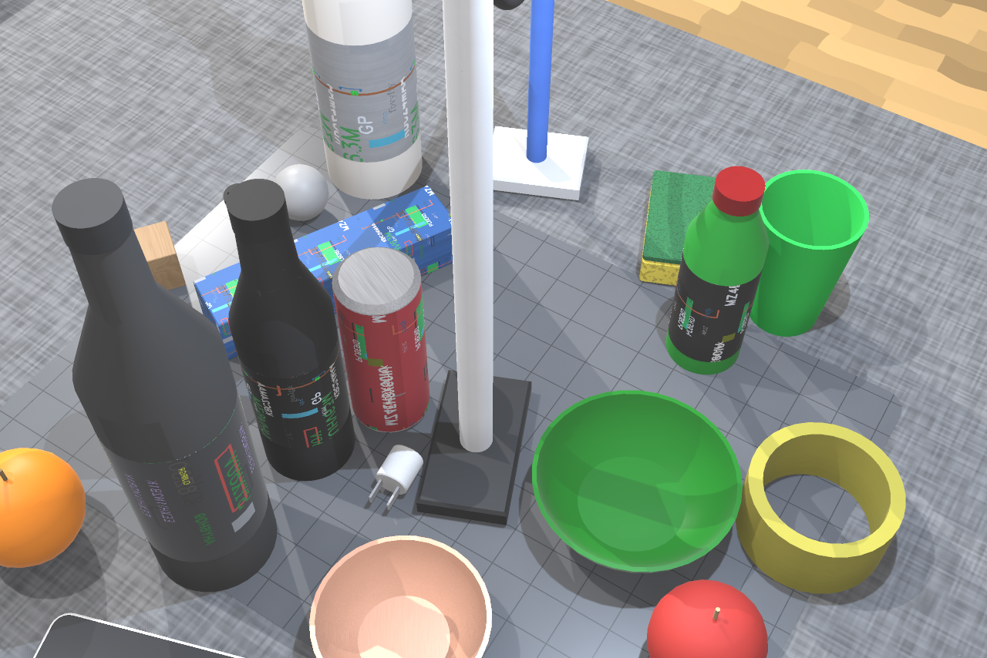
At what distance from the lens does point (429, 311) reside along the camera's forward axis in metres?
0.856

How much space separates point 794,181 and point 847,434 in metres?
0.180

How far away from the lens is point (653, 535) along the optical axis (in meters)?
0.740

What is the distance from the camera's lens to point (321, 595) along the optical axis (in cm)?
68.4

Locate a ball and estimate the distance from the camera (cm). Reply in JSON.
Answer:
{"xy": [303, 191], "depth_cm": 87.9}

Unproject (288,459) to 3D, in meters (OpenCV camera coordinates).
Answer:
(-0.130, 0.083, 0.750)

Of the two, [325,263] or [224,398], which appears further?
[325,263]

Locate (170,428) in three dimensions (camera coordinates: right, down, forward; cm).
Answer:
(-15.9, 4.9, 58.2)

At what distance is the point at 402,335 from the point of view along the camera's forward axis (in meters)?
0.711

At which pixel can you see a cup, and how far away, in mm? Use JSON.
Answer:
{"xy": [798, 265], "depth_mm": 771}

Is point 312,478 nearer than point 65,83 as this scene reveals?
Yes

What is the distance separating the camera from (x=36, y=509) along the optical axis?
690mm

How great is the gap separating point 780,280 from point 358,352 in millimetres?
287

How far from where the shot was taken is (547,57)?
849 mm

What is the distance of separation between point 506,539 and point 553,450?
0.064 m

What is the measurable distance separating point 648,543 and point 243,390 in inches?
11.58

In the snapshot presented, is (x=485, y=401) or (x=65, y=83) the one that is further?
(x=65, y=83)

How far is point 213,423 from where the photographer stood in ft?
1.980

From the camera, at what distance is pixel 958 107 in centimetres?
191.3
